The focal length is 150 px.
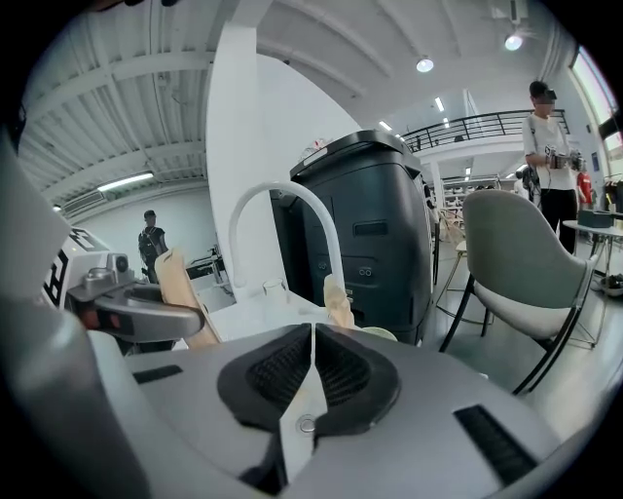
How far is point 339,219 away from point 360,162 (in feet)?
0.73

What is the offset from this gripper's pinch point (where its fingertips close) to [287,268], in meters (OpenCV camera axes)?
(-0.168, 0.069, 0.897)

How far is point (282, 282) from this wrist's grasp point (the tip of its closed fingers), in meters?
0.41

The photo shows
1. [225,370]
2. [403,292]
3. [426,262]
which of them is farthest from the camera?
[426,262]

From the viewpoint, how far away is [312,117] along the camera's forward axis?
5.852 ft

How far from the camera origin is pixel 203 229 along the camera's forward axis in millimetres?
2967

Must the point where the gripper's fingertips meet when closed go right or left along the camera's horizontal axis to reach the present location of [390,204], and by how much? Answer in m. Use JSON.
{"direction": "right", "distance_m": 0.258}

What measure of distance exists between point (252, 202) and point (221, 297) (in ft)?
1.95

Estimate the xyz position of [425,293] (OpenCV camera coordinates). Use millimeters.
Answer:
(492, 187, 536)

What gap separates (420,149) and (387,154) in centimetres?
592.3

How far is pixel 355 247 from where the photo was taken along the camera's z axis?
0.54 metres

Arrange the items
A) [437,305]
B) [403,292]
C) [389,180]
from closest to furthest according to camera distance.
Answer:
[389,180] < [403,292] < [437,305]

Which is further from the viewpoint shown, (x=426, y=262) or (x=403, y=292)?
(x=426, y=262)

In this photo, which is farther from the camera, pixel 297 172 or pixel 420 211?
pixel 297 172

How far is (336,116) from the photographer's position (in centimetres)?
206.2

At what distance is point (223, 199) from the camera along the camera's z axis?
495 millimetres

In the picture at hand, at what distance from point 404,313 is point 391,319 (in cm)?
5.4

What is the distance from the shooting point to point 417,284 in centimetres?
47.1

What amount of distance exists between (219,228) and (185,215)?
3489mm

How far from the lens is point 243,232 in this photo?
0.56m

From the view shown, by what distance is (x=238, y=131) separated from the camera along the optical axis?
485 mm

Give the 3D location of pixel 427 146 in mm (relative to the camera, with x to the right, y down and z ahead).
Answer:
(3923, -3559, 3632)

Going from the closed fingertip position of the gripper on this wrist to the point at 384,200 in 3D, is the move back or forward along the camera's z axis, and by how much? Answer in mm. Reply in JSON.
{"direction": "forward", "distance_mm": 329}

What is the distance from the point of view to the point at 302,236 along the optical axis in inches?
41.46

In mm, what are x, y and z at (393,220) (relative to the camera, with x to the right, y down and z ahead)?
(262, -98, 437)

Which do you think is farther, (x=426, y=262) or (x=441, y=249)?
(x=441, y=249)

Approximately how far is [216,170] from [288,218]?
0.57 metres
